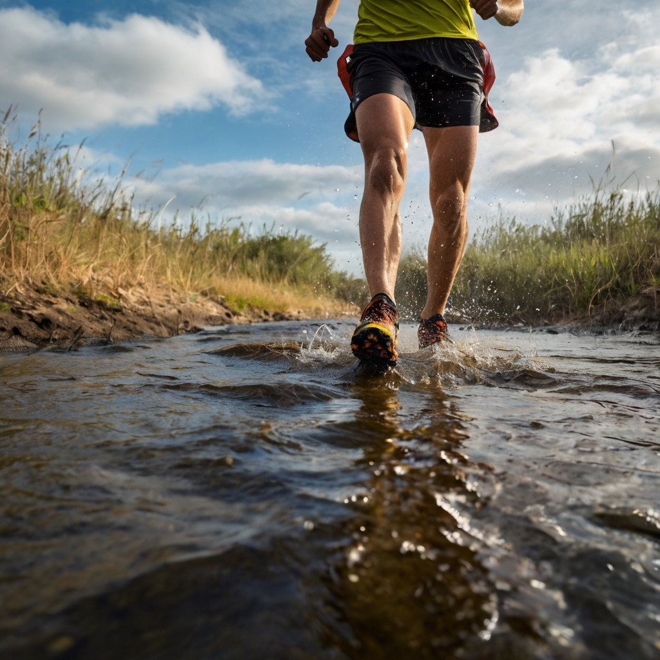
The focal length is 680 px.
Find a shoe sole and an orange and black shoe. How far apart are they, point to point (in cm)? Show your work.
Shoe sole: at (375, 347), depth ≈ 172.5 cm
Orange and black shoe: at (377, 332), depth ≈ 171.9 cm
Offset across the image ≈ 3.6 cm
Depth offset = 172.5 − 171.9 = 0.6 cm
Straight-line distance = √(offset across the image² + depth offset²) = √(3.6² + 0.6²) = 3.6 cm
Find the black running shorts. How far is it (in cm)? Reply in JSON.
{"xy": [421, 79], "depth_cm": 215.9}
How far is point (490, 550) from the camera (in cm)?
95.8
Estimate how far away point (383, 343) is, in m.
1.72
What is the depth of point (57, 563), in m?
0.93
